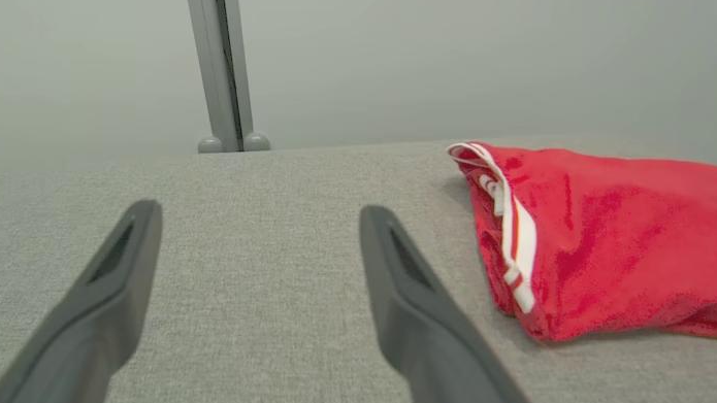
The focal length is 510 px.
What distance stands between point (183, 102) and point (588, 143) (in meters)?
0.504

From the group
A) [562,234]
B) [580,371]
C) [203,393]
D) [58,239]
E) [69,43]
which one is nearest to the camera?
[203,393]

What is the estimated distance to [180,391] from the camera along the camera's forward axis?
22.8cm

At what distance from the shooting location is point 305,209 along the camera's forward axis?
0.353 m

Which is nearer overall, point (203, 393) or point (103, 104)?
point (203, 393)

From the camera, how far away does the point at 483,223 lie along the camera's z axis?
33.4cm

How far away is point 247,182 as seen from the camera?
39.0 cm

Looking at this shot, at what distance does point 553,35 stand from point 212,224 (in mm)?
531

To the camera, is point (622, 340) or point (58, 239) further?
point (58, 239)

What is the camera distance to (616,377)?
0.252 meters

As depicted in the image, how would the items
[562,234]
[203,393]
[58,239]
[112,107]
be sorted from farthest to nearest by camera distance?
[112,107] > [58,239] > [562,234] > [203,393]

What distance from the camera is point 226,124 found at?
2.343 ft

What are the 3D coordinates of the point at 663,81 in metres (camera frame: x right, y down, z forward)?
(0.391, -0.157, 0.723)

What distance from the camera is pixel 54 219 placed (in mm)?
342

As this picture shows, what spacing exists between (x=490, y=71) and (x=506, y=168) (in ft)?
1.285

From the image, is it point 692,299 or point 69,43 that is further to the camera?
point 69,43

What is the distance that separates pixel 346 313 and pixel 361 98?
18.91 inches

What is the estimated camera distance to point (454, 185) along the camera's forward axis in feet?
1.277

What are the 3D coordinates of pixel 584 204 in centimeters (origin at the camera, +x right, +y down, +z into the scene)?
(12.5, 0.1, 31.0)

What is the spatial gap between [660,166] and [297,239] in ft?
0.803

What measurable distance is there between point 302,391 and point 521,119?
59.9cm

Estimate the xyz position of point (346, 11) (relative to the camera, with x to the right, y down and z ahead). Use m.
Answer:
(-0.017, -0.241, 0.639)

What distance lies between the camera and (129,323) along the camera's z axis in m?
0.078
